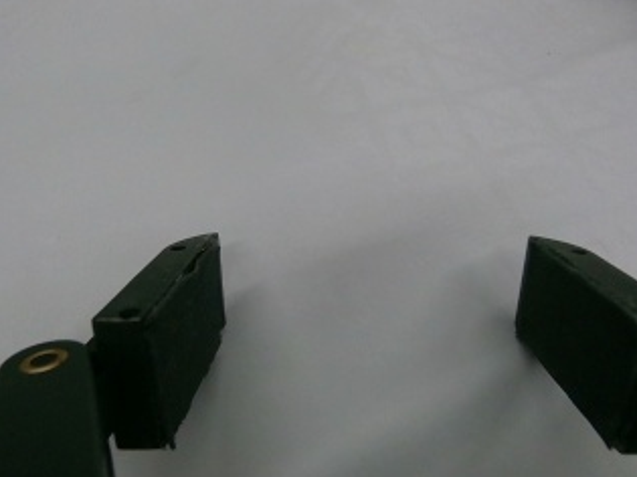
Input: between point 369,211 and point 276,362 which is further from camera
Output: Point 369,211 is the more distant one.
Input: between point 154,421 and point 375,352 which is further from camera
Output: Point 375,352 is the more distant one.
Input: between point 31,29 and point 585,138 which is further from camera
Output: Point 31,29 is the more distant one.
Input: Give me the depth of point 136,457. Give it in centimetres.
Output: It's roughly 9.5 centimeters from the lens.
